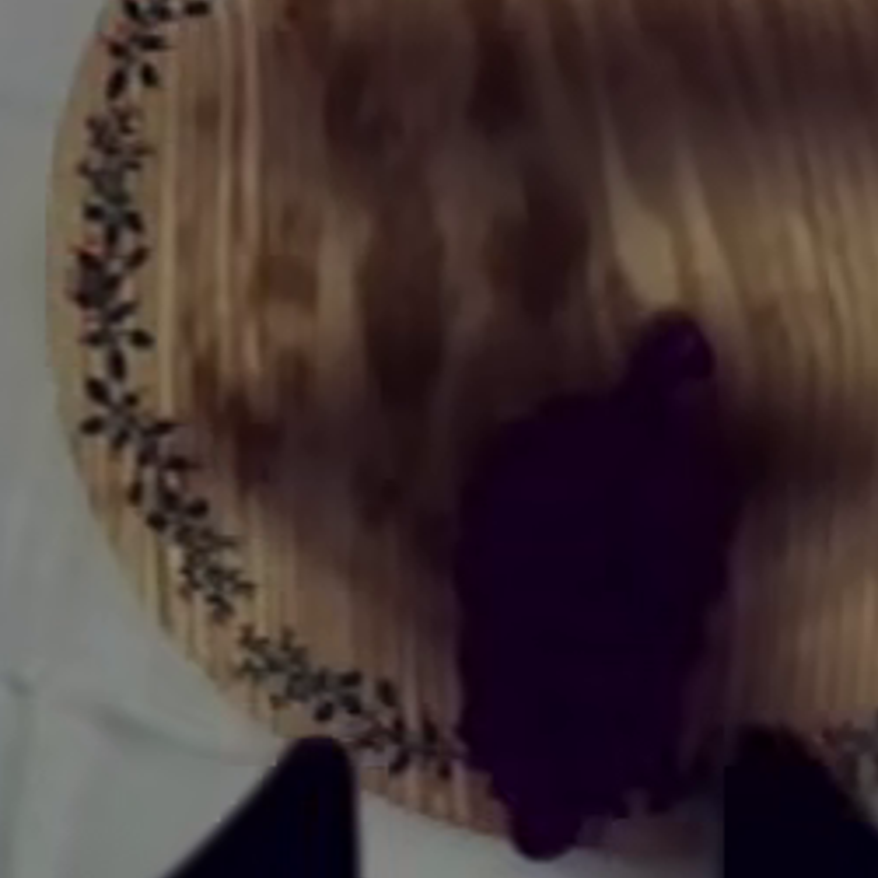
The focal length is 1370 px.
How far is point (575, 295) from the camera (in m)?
0.343
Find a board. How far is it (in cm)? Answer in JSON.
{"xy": [781, 92], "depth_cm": 32.7}
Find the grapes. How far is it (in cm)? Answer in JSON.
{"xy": [589, 568], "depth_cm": 30.3}
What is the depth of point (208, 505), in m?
0.359
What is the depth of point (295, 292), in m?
0.354
